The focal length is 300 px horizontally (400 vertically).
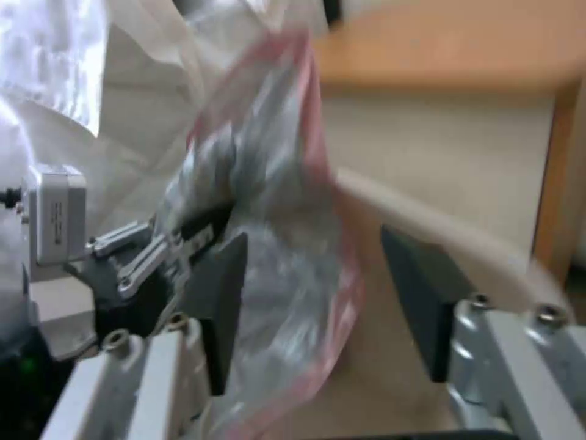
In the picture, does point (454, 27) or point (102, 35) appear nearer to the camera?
point (102, 35)

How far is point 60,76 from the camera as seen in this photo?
304 mm

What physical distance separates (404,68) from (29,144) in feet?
1.37

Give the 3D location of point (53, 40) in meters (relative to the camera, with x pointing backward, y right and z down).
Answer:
(-0.295, -0.242, -0.136)

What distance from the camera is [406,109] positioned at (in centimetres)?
32.8

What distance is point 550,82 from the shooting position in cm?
21.9

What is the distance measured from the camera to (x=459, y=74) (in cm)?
25.5

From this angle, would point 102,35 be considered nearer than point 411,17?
Yes

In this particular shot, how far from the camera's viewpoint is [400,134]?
34.9cm

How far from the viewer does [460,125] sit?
0.969 feet

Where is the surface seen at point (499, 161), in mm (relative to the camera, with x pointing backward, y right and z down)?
(-286, 200, -43)

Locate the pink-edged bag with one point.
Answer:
(287, 257)

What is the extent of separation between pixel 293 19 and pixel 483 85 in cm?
45.7

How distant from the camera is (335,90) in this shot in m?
0.38

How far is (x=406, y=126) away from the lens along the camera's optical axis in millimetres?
338

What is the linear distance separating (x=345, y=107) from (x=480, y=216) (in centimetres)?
18.6

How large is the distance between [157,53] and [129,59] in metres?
0.03
